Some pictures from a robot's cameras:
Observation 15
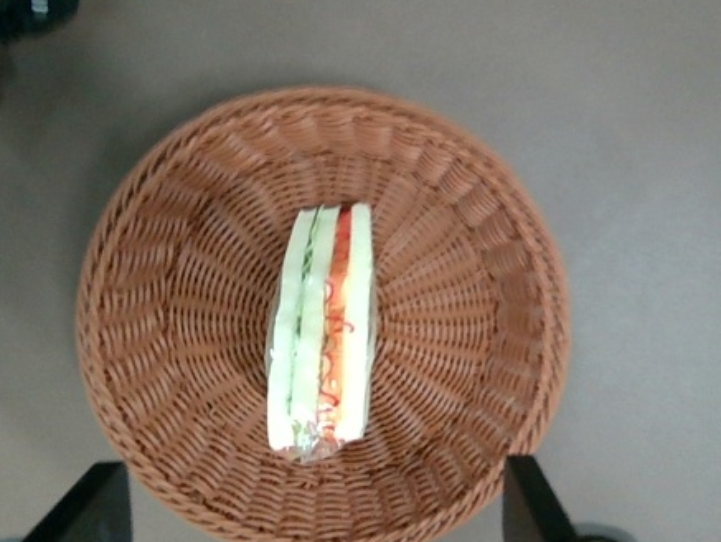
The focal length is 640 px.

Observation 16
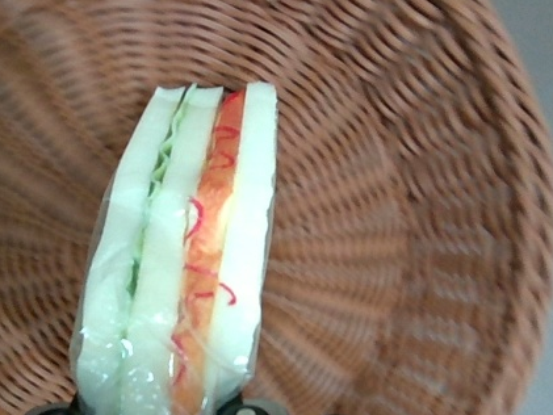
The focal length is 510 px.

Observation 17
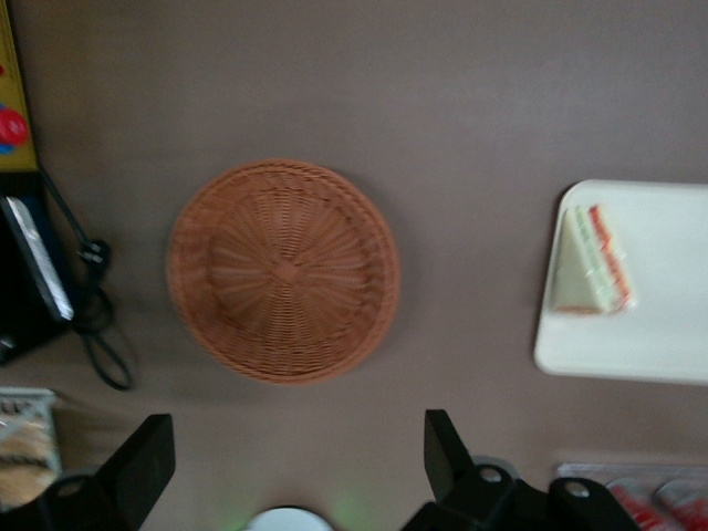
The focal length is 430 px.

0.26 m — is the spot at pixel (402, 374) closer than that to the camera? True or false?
false

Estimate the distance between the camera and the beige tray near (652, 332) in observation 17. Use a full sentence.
The image puts the beige tray near (652, 332) in observation 17 at a depth of 0.591 m.

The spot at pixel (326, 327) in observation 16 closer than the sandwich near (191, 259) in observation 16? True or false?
false

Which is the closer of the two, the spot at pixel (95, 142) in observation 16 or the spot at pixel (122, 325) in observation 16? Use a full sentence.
Of the spot at pixel (95, 142) in observation 16 and the spot at pixel (122, 325) in observation 16, the one in front from the camera's view is the spot at pixel (122, 325) in observation 16.

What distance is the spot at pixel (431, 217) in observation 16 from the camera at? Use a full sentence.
The estimated depth of the spot at pixel (431, 217) in observation 16 from the camera is 0.225 m.

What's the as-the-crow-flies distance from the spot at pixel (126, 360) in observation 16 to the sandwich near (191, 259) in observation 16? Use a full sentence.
A string stretched from the spot at pixel (126, 360) in observation 16 to the sandwich near (191, 259) in observation 16 would measure 0.030 m.

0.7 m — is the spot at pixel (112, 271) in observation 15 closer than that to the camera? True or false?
true

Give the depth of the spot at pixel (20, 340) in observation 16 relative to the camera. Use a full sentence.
Looking through the camera, the spot at pixel (20, 340) in observation 16 is about 0.206 m away.

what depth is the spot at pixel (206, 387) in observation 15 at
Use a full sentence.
The spot at pixel (206, 387) in observation 15 has a depth from the camera of 0.438 m.

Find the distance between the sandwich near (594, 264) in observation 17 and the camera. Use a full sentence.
The distance from the camera to the sandwich near (594, 264) in observation 17 is 0.536 m.

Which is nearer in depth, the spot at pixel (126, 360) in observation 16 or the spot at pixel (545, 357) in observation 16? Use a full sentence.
Comparing how far the spot at pixel (126, 360) in observation 16 and the spot at pixel (545, 357) in observation 16 are from the camera, the nearer is the spot at pixel (126, 360) in observation 16.

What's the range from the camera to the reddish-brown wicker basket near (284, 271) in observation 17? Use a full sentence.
The reddish-brown wicker basket near (284, 271) in observation 17 is at a depth of 0.582 m.

